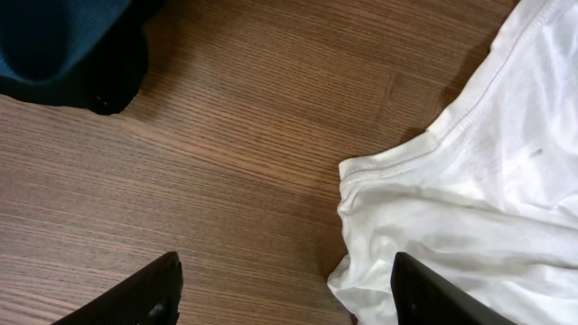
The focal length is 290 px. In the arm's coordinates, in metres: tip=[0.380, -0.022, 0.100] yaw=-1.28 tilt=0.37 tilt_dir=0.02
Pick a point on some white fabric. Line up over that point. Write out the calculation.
White fabric: at (462, 199)
Going straight down, the gripper lands at: (271, 196)
Gap right in the picture ≈ 0.145 m
Gap up in the picture ≈ -0.004 m
Picture right, in the arm's axes = (cos(yaw), sin(yaw)) = (cos(-1.28), sin(-1.28)) = (0.287, -0.958)
Picture up, in the arm's axes = (-sin(yaw), cos(yaw)) = (0.958, 0.287)
Move = gap right × picture right + gap up × picture up = 0.145 × (0.287, -0.958) + (-0.004) × (0.958, 0.287) = (0.038, -0.140) m
Goal = tip + move = (0.380, -0.022) + (0.038, -0.140) = (0.418, -0.162) m
Distance to move = √(0.038² + (-0.140)²) = 0.145 m
Already lined up (within 0.02 m)? 0.145 ≥ 0.02, so no
